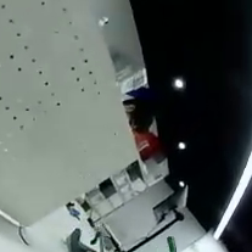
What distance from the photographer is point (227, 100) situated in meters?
3.238

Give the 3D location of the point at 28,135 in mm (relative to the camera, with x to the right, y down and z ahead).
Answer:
(-180, 16, 453)

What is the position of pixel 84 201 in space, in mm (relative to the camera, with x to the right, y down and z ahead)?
(-736, 1356, 4450)

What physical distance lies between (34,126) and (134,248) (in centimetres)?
199.8

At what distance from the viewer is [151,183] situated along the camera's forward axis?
5.282m

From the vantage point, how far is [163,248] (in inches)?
201.83

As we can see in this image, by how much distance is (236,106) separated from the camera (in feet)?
10.286

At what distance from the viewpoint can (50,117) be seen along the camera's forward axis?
1.500 feet

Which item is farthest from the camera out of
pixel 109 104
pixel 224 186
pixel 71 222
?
pixel 224 186

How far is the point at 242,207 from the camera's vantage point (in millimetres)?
4081

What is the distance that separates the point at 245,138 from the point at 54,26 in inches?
135.51

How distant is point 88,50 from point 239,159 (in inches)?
147.91

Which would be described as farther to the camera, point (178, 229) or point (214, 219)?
point (178, 229)

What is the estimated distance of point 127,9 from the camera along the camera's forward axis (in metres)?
3.176

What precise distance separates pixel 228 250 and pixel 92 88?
6.029m

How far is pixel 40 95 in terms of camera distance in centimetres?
41.9

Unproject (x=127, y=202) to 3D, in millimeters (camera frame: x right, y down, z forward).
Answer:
(42, 1575, 5152)

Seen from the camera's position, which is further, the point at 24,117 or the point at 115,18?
the point at 115,18

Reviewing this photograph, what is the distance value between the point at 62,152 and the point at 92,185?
16.7cm

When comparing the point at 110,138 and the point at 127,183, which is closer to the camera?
the point at 110,138

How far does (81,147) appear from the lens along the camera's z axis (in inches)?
21.55

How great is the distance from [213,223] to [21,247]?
558.5 cm

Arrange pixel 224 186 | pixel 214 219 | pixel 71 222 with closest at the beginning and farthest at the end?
pixel 71 222 < pixel 224 186 < pixel 214 219
